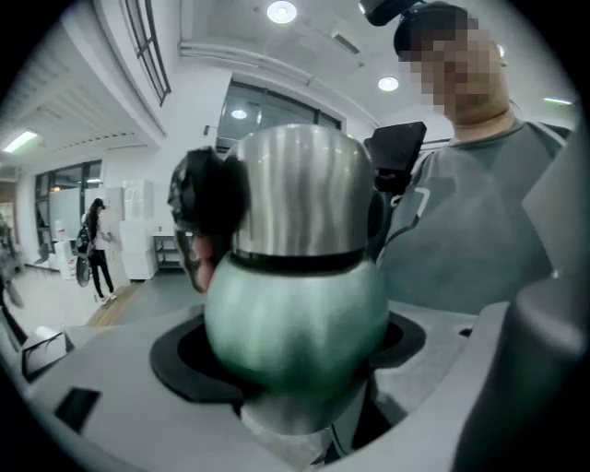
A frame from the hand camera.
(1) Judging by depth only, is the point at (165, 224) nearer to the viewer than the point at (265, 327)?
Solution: Nope
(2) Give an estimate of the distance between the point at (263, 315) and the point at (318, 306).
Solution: ~4.4 centimeters
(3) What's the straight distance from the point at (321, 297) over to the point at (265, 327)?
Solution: ~5.0 centimeters
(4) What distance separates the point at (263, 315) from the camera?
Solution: ~9.9 centimeters
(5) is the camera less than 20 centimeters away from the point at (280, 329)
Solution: Yep
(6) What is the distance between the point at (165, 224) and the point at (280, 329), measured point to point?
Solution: ~334.3 centimeters
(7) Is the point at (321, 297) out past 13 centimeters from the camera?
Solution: Nope
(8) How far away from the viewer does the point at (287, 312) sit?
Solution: ~9.9 centimeters
